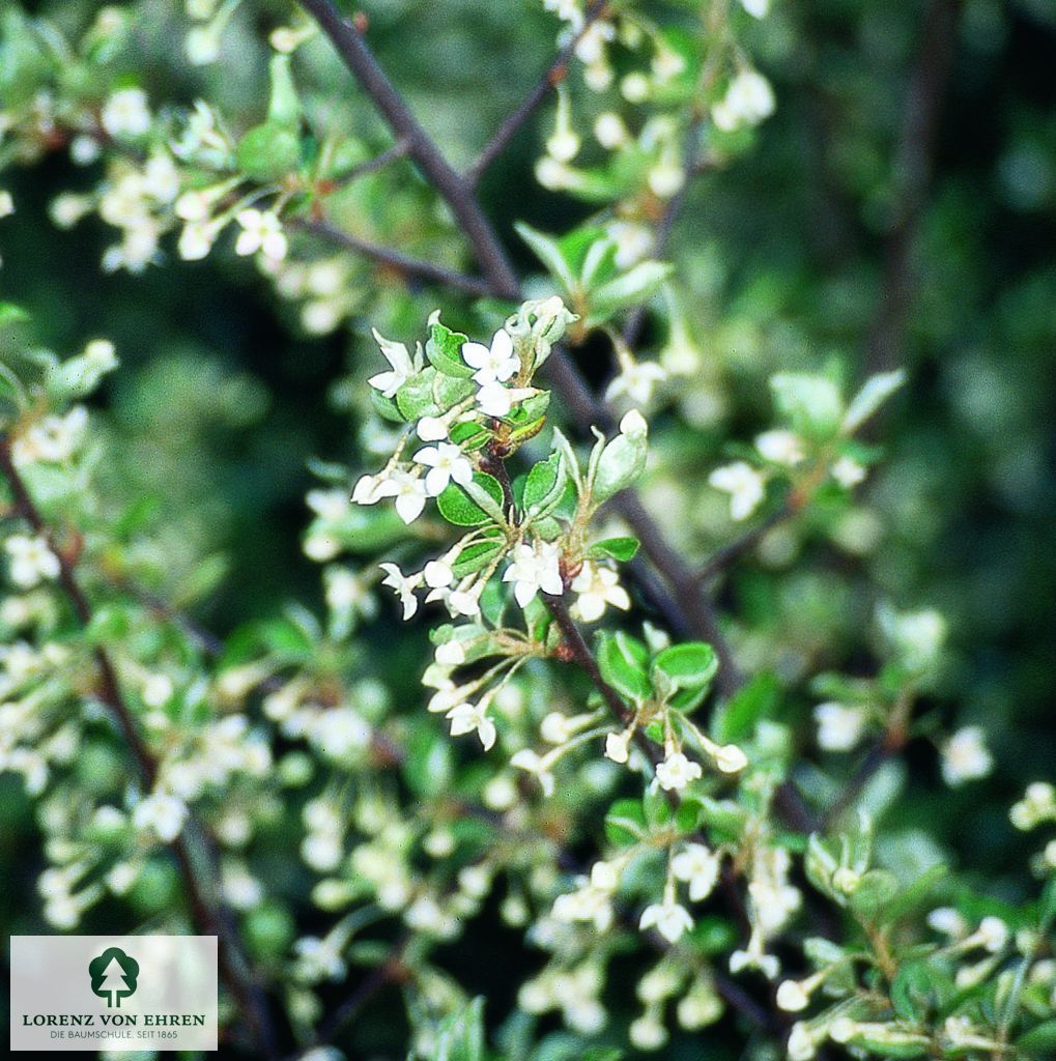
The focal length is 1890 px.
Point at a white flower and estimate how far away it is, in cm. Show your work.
Location: (396, 363)
Endpoints: (391, 397), (392, 342)
Apparent size = sqrt((392 - 391)^2 + (397 - 342)^2) = 55 px
Physical size: about 1.0 cm
Depth = focal length * physical size / apparent size = 1890 * 1.0 / 55 = 34.4 cm
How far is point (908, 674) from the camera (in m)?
0.461
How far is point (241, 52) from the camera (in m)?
0.609
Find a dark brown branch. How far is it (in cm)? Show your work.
Location: (394, 259)
Endpoints: (292, 221), (489, 293)
Apparent size = sqrt((489 - 292)^2 + (293 - 221)^2) = 210 px
Physical size: about 4.9 cm
Depth = focal length * physical size / apparent size = 1890 * 4.9 / 210 = 44.1 cm
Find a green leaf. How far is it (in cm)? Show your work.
Location: (628, 289)
Endpoints: (590, 310), (669, 265)
Apparent size = sqrt((669 - 590)^2 + (310 - 265)^2) = 91 px
Physical size: about 2.0 cm
Depth = focal length * physical size / apparent size = 1890 * 2.0 / 91 = 41.5 cm
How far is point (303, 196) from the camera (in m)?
0.424
